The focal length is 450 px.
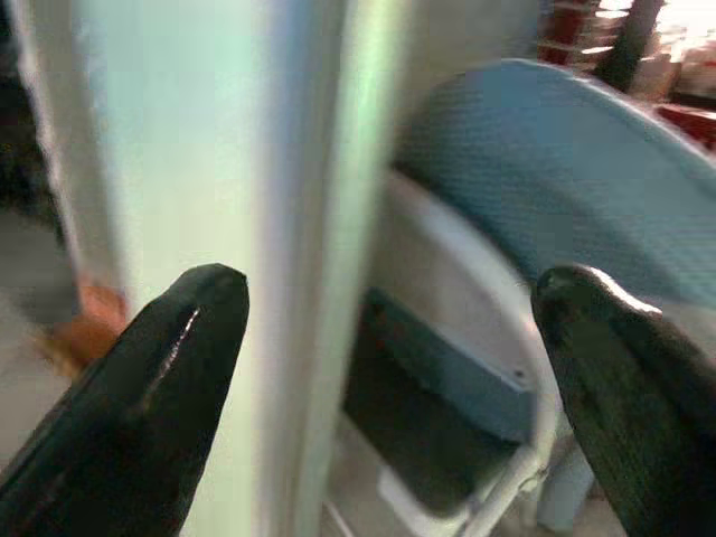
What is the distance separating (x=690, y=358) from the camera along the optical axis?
0.211 feet

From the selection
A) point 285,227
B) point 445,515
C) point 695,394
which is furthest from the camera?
point 445,515

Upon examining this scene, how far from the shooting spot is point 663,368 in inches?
2.52

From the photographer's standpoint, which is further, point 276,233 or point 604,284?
point 276,233

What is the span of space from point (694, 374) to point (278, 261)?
7.60 inches

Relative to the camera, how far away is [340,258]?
0.24 m

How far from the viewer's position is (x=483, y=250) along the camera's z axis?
31.6cm

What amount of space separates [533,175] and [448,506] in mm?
367

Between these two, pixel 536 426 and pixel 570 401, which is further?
pixel 536 426

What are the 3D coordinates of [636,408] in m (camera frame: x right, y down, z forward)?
(0.041, 0.021, 0.067)

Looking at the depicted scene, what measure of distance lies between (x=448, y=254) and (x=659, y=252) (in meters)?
0.14

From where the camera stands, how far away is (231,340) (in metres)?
0.09

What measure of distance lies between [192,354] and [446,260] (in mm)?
291

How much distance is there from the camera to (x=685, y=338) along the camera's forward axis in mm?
69

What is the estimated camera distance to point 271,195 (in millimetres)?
211

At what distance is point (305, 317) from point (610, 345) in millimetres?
200

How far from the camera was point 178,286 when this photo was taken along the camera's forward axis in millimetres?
82

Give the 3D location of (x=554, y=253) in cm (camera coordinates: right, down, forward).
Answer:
(12.4, -0.7, 28.6)

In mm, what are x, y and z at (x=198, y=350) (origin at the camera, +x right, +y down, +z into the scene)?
(-26, 14, 73)

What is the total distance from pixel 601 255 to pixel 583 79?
10.3 centimetres

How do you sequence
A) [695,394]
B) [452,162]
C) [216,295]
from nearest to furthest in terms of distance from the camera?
[695,394], [216,295], [452,162]

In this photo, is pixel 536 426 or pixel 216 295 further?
pixel 536 426

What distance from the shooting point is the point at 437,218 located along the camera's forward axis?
34.0cm
